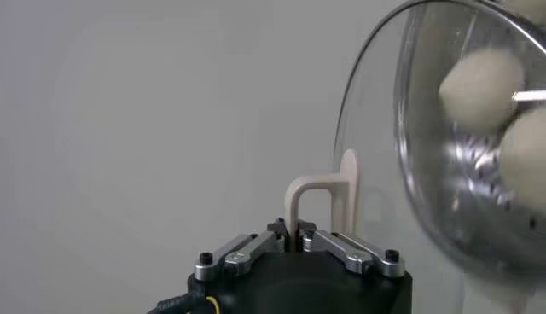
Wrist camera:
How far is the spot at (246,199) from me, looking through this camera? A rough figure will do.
56 cm

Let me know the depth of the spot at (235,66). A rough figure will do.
51 cm

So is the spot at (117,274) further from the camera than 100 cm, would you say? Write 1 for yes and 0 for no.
0

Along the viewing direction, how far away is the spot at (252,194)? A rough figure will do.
55 cm

